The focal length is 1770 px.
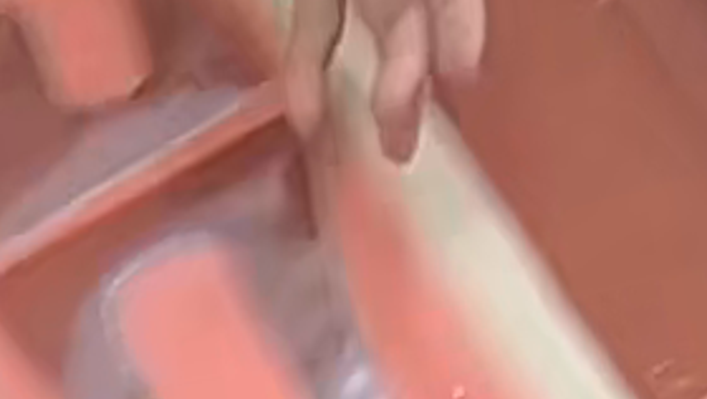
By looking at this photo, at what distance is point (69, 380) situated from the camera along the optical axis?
0.49 m

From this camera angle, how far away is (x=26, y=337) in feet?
1.63

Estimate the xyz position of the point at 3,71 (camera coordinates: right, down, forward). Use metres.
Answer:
(-0.109, -0.040, 0.567)

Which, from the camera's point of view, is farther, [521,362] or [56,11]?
[56,11]

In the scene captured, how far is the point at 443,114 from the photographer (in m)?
0.55

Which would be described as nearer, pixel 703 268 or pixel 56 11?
pixel 703 268

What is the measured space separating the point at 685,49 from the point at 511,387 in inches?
6.00

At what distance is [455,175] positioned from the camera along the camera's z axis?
1.768ft

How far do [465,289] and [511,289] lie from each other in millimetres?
13

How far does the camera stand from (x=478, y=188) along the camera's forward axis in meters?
0.54

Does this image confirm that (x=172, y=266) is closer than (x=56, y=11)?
Yes

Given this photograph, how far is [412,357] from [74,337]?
9.3cm

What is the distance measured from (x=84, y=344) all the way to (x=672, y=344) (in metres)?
0.16

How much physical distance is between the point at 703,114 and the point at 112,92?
18.7 cm

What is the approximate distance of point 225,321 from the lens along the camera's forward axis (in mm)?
500

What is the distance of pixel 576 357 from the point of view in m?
0.49

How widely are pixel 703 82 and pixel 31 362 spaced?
231 millimetres

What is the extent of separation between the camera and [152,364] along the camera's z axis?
1.606ft

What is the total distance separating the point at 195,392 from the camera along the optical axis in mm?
484

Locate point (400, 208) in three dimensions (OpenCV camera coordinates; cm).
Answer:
(1.4, 0.3, 52.7)

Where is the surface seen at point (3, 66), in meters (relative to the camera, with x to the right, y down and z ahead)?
(-0.109, -0.042, 0.569)
